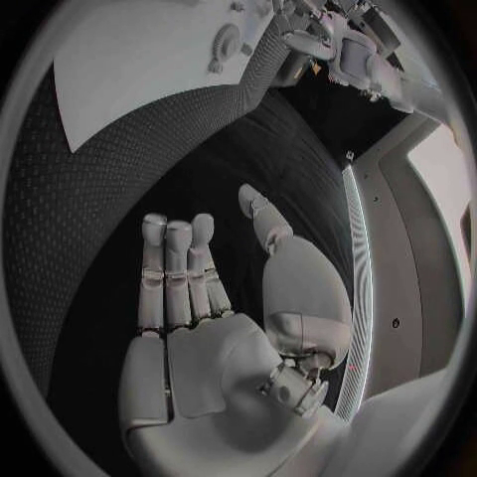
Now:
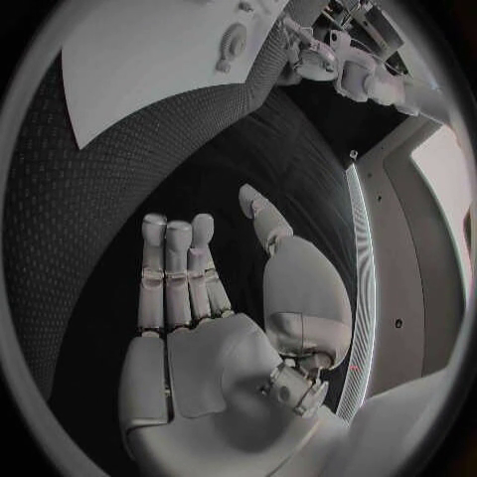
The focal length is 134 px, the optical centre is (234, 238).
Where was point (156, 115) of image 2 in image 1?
[148, 117]
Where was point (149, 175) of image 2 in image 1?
[142, 176]
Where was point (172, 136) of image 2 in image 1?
[165, 138]
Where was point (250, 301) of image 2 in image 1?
[246, 302]
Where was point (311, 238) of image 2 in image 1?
[311, 239]
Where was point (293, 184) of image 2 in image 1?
[289, 185]
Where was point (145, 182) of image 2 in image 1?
[138, 183]
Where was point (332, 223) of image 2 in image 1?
[328, 223]
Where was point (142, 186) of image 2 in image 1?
[135, 187]
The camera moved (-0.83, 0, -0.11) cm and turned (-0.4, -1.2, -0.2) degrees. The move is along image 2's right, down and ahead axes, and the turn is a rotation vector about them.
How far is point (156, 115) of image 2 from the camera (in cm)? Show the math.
In image 1: (148, 117)
Lens distortion: too large to triangulate
Estimated depth ≈ 13.7 cm
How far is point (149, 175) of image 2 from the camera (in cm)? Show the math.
In image 1: (142, 176)
Lens distortion: too large to triangulate
Estimated depth ≈ 20.7 cm
